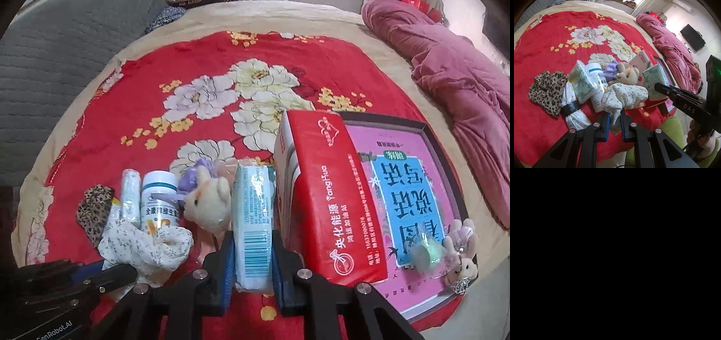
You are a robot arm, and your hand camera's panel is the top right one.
What is the direct line distance between the floral cloth at [624, 95] and point [627, 69]? roughly 10.1 centimetres
What is the depth value of the floral cloth at [624, 95]? Close to 10.7 centimetres.
depth of point [627, 69] That's 19.0 centimetres.
If you measured from the camera, would point [581, 92] or point [612, 104] be closer? The closer one is point [612, 104].
